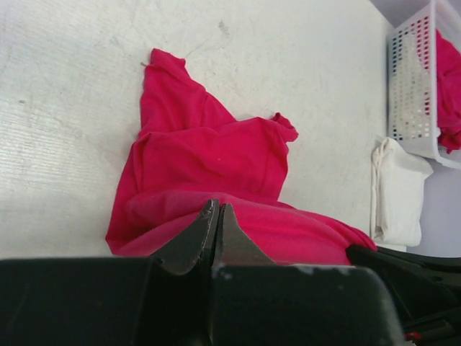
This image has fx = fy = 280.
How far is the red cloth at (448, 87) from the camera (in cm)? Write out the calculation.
Physical span ≈ 25.3 cm
Edges: (448, 41), (448, 151)
Span in pixels = 151 - 41 = 110 px
Depth = focal length × physical span / span in pixels = 280 × 25.3 / 110 = 64.4 cm
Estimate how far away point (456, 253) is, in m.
0.692
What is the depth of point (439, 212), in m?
0.731
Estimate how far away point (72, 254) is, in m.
0.261
